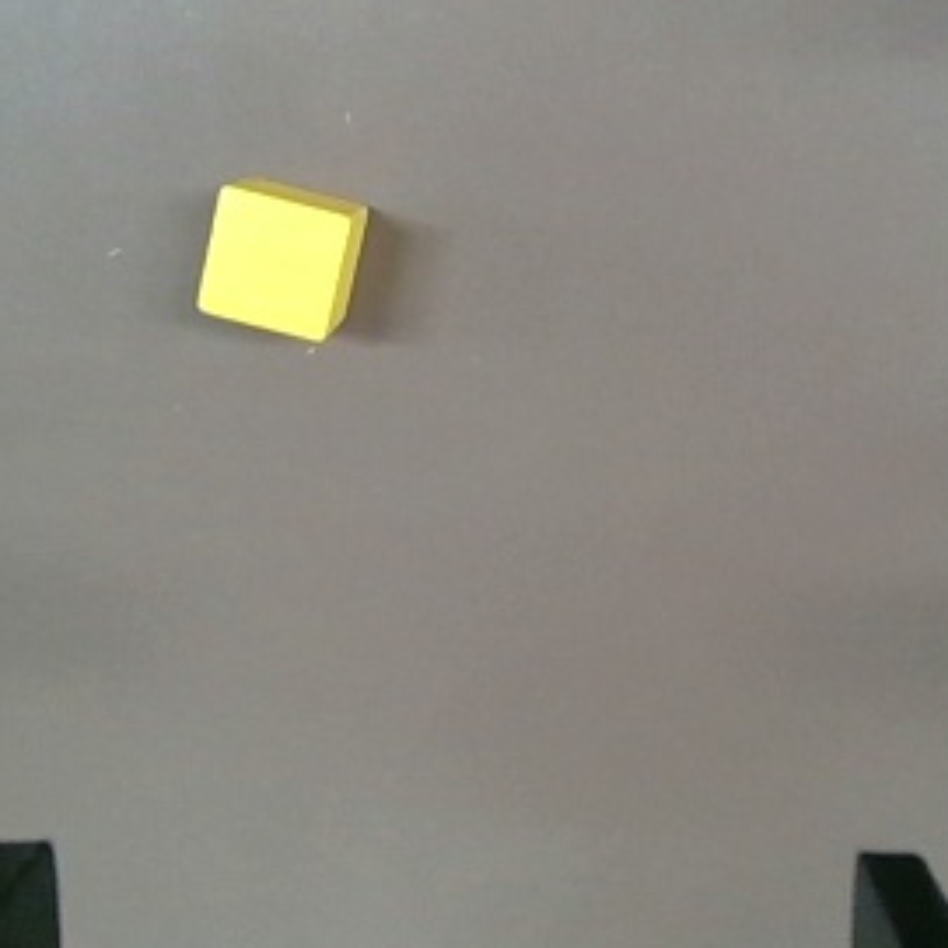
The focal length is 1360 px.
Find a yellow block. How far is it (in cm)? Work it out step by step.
Pixel: (281, 246)
Opposite edges: (212, 242), (351, 275)
Size in pixels = √((351 − 212)² + (275 − 242)²) = 143 px
Actual size ≈ 5.3 cm
Depth = focal length × actual size ÷ size in pixels = 1360 × 5.3 ÷ 143 = 50.4 cm
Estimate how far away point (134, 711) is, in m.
0.600
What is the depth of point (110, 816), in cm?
61.1
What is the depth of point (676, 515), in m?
0.571
